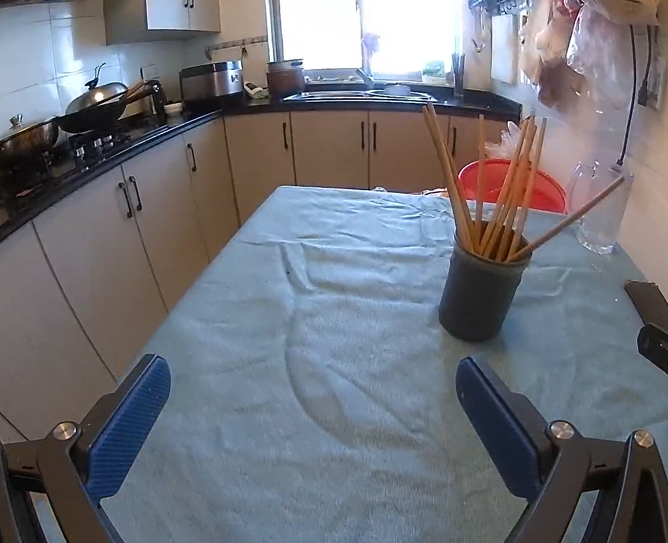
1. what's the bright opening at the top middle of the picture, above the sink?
it's a window with daylight coming through.
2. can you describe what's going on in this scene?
it's a kitchen with pale cabinets and a dark countertop running around a table covered in a light blue cloth. a dark container full of wooden sticks stands on the table, with a red basin behind it. two gripper fingers with blue pads reach in from the bottom of the view.
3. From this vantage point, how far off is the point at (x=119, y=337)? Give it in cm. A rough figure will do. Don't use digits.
ninety-six centimetres
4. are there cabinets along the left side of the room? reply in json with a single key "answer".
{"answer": "yes"}
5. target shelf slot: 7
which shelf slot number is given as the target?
the target shelf slot is 7.
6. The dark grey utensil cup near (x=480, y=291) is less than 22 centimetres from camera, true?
no
